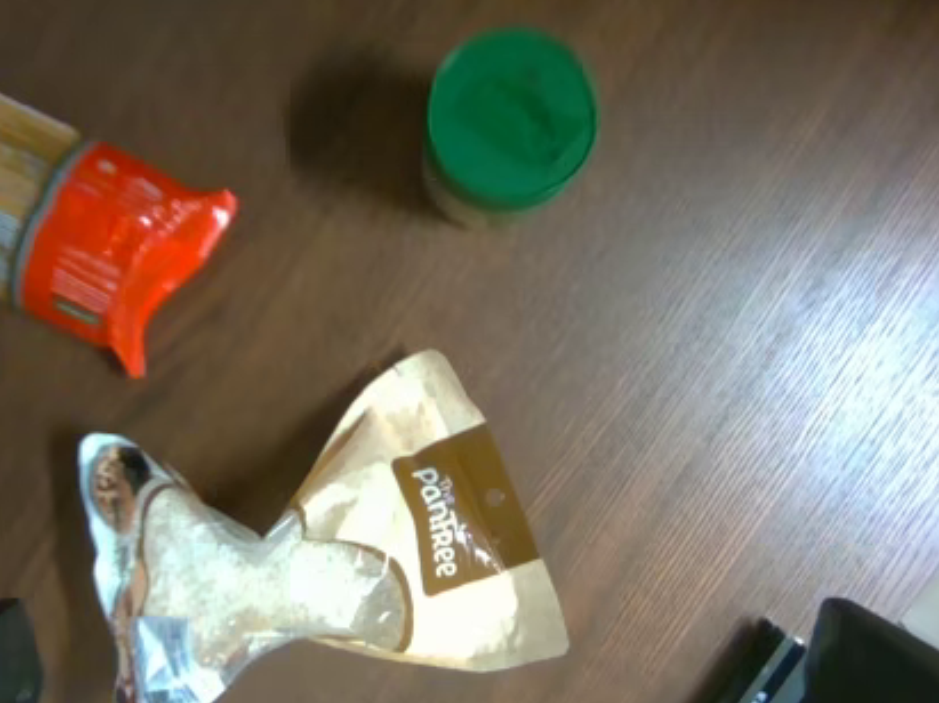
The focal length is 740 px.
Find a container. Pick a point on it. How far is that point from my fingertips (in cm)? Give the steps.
Where the fingertips would meet: pixel (428, 639), depth ≈ 9.5 cm
Container: pixel (510, 106), depth ≈ 28.1 cm
Ahead = object depth − fingertip depth = 28.1 − 9.5 = 18.6 cm
Right of the fingertips ≈ 3.1 cm
Down from the fingertips ≈ -13.4 cm
Straight-line distance = √(ahead² + right² + down²) = √(18.6² + 3.1² + (-13.4)²) = 23.1 cm
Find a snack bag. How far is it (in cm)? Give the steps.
Position in the image: (394, 574)
Edge pixels: (104, 611), (513, 489)
Size in pixels = √((513 − 104)² + (611 − 489)²) = 427 px
Real size ≈ 19.1 cm
Distance from the camera = focal length × real size / size in pixels = 740 × 19.1 / 427 = 33.1 cm
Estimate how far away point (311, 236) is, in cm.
36.3
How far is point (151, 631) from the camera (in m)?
0.318
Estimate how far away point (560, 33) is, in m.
0.361
